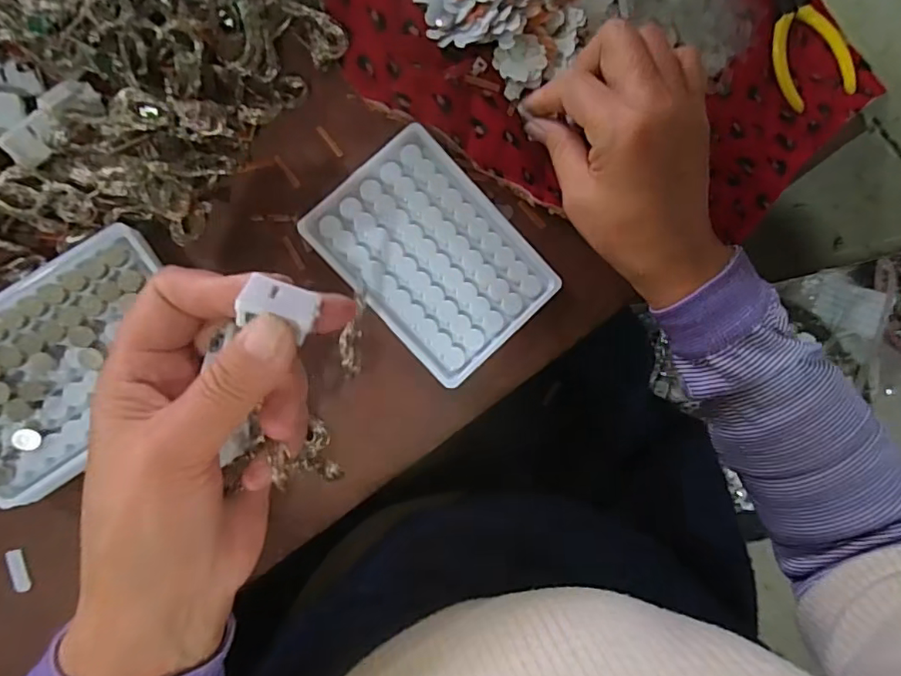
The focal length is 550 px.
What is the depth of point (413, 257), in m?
0.322
